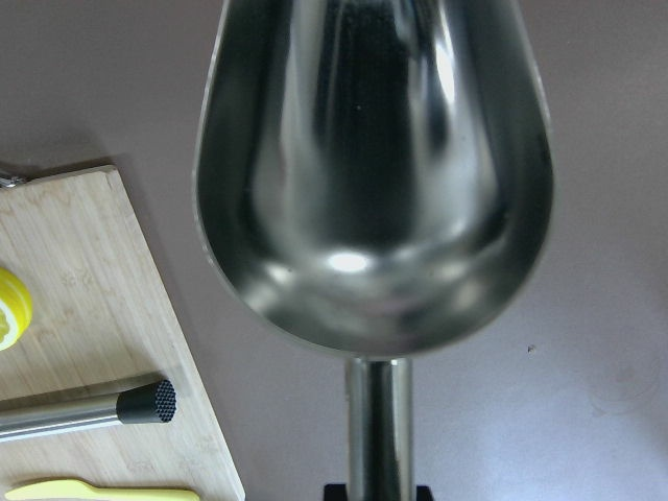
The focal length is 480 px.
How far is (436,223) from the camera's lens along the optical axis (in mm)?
133

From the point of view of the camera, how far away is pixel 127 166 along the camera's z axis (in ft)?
1.08

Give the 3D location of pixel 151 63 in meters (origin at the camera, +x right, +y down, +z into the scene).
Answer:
(-0.114, -0.116, 0.300)

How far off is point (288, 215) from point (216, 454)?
353mm

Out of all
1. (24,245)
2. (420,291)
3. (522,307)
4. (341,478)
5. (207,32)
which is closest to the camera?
(420,291)

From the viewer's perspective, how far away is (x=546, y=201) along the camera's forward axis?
0.15m

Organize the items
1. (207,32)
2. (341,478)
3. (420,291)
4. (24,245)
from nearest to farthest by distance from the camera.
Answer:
(420,291), (207,32), (24,245), (341,478)

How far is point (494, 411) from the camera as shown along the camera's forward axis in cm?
41.8

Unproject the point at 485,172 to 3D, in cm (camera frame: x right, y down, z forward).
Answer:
(4.4, -2.2, 14.0)

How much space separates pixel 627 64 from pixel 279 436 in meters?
0.39

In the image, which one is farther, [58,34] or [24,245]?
[24,245]

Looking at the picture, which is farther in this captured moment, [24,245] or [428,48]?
[24,245]

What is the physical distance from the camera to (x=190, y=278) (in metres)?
0.36

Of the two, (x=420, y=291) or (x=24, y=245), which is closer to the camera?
(x=420, y=291)

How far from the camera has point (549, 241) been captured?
351 mm

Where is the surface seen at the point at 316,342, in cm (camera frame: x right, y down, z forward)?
(-0.5, 2.4, 12.5)

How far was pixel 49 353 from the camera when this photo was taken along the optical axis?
37.2cm

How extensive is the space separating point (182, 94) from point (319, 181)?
0.695 feet

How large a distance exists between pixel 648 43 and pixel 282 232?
0.29 m

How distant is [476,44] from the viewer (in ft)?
0.52

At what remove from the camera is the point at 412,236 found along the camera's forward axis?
0.435 feet

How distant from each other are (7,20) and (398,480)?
0.34 m

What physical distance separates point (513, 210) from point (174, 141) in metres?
0.25
